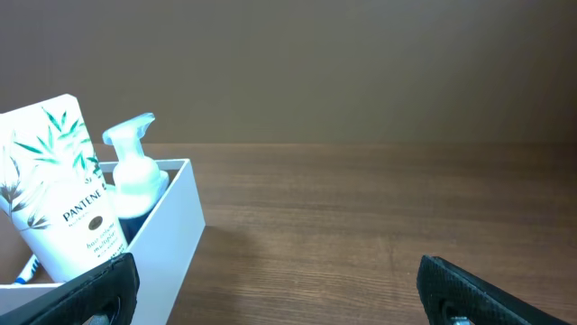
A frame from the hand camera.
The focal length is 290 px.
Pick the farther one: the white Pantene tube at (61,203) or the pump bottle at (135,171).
the pump bottle
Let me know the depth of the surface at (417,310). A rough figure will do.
approx. 27 cm
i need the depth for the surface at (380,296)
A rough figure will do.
approx. 29 cm
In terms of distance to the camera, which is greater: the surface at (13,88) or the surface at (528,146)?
the surface at (13,88)
